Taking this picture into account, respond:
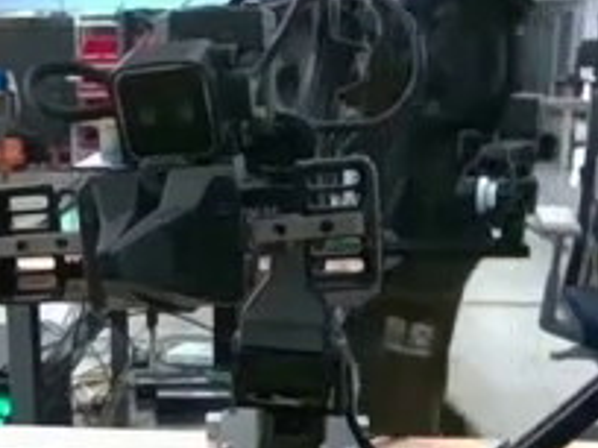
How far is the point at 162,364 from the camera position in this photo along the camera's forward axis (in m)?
2.701

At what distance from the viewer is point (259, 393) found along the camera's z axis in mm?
737

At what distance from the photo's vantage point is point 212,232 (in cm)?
41.1

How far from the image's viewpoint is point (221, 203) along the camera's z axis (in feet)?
1.360

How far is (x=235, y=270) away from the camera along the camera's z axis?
1.383ft

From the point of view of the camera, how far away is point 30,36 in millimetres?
5356

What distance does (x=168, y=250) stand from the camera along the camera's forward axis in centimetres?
39.8

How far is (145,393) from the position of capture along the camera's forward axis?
2.513 m

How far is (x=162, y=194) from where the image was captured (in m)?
0.421
